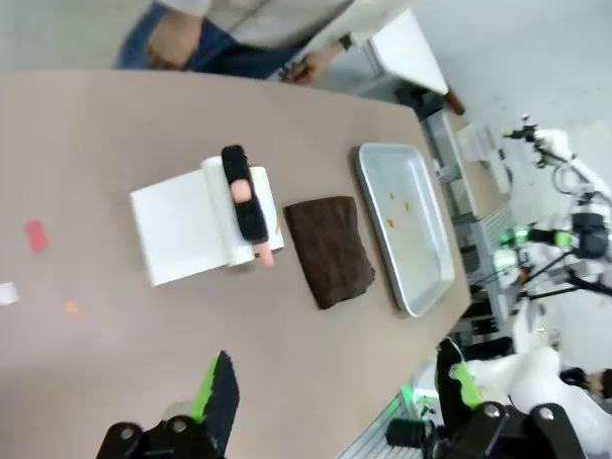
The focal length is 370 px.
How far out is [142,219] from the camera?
0.364m

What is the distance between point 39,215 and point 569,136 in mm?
4012

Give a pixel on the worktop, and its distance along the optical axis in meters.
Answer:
(103, 122), 0.356 meters

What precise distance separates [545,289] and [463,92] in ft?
7.632

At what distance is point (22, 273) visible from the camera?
0.868 feet

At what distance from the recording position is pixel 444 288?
834mm

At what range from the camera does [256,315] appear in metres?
0.451

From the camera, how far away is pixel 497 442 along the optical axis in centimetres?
8.0

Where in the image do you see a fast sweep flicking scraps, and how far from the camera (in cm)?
(34, 236), 28.1 cm

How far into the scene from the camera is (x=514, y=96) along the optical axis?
10.643ft

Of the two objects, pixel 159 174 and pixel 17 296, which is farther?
pixel 159 174

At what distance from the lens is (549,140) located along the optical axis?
1.570 meters

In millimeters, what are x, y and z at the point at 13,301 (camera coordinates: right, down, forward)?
(-263, 63, 251)

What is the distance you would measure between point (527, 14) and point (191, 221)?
12.862ft

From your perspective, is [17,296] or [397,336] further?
[397,336]

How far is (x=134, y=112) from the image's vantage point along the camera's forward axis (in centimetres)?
38.8

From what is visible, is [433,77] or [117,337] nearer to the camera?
[117,337]

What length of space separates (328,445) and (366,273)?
290 mm

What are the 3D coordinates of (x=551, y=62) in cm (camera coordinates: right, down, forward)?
(249.9, -172.0, 287.3)
